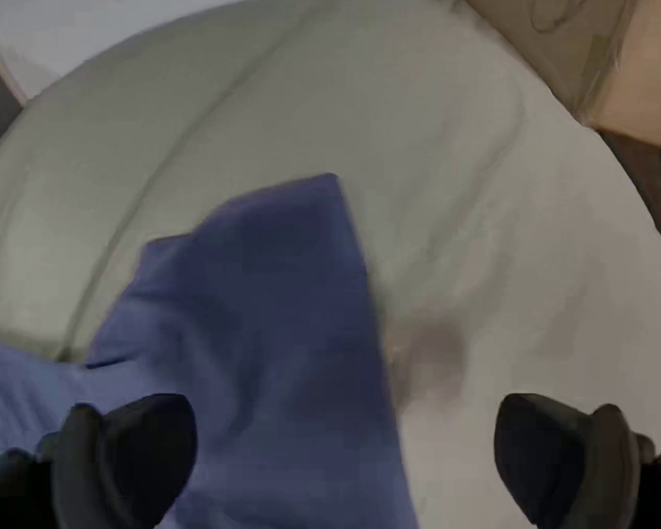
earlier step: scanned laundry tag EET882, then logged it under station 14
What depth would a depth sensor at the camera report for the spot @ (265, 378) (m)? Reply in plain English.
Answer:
I'd estimate 0.136 m.
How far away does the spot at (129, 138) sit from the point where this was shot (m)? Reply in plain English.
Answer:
0.254 m or so.
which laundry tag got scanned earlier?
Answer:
EET882
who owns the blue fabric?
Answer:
Can't tell from a photo.
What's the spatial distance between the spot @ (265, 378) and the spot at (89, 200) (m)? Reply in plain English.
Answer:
It's about 0.241 m.
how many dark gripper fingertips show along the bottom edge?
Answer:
Two dark fingertips are showing, one on each side.
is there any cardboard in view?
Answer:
Yes, there's some in the top right corner.
